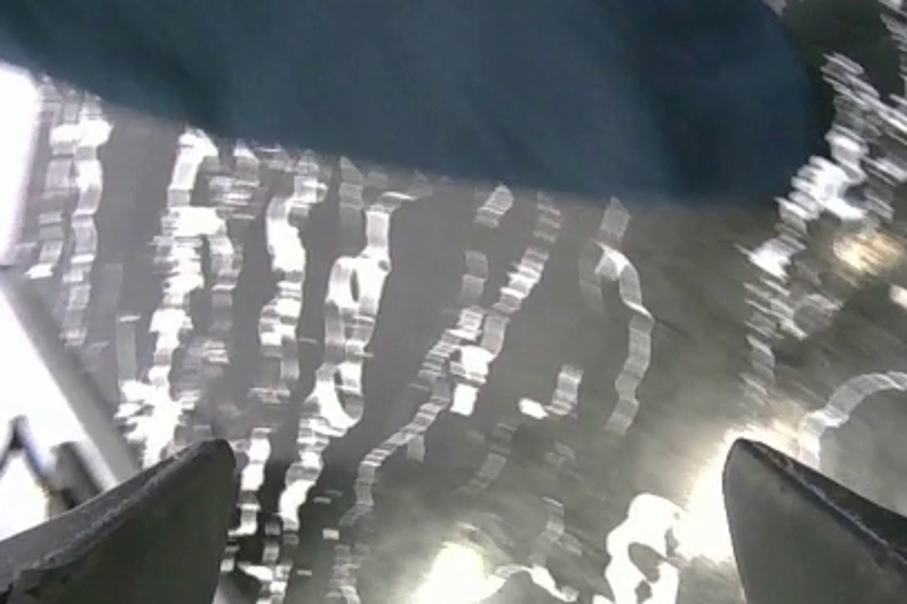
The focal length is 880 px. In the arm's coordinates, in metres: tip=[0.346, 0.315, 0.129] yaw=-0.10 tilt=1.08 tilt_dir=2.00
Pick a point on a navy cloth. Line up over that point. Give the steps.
Navy cloth: pixel (569, 5)
Spot straight below the gripper: (783, 410)
Error right in the picture ≈ -0.051 m
Error up in the picture ≈ 0.116 m
Picture right, in the arm's axes = (cos(yaw), sin(yaw)) = (cos(-0.10), sin(-0.10)) = (0.995, -0.100)
Picture up, in the arm's axes = (-sin(yaw), cos(yaw)) = (0.100, 0.995)
Move = error right × picture right + error up × picture up = -0.051 × (0.995, -0.100) + 0.116 × (0.100, 0.995) = (-0.039, 0.121) m
New position = tip + move = (0.346, 0.315) + (-0.039, 0.121) = (0.307, 0.436) m
Length of the move = √((-0.039)² + 0.121²) = 0.127 m
Lined up to begin with (within 0.02 m)? 0.127 ≥ 0.02, so no
